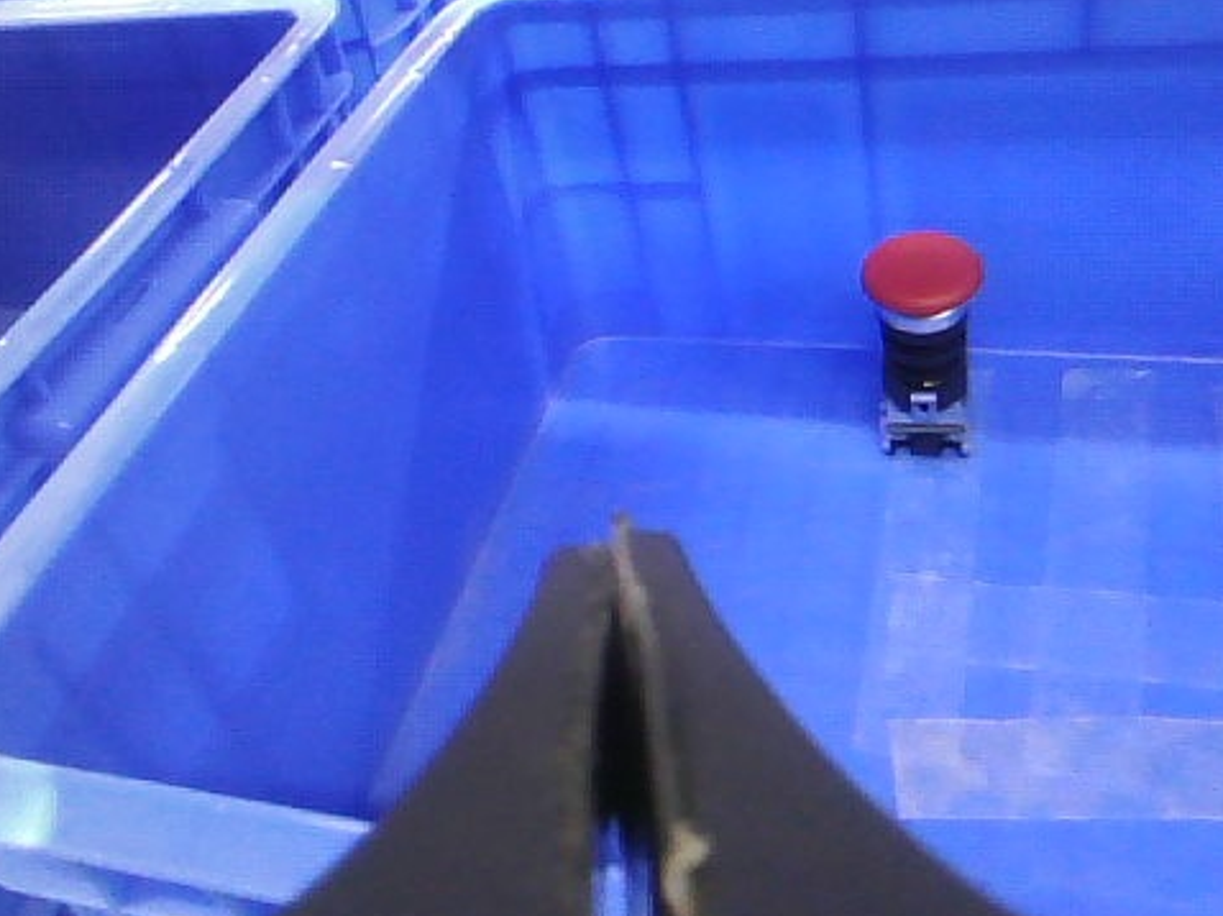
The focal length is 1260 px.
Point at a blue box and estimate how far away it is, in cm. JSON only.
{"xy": [551, 300], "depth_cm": 51.3}
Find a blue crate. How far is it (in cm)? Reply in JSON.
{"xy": [21, 180], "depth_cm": 58.2}
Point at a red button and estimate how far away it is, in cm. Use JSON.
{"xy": [919, 275], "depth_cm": 41.8}
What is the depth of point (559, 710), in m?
0.084
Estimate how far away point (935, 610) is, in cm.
40.4
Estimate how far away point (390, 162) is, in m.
0.397
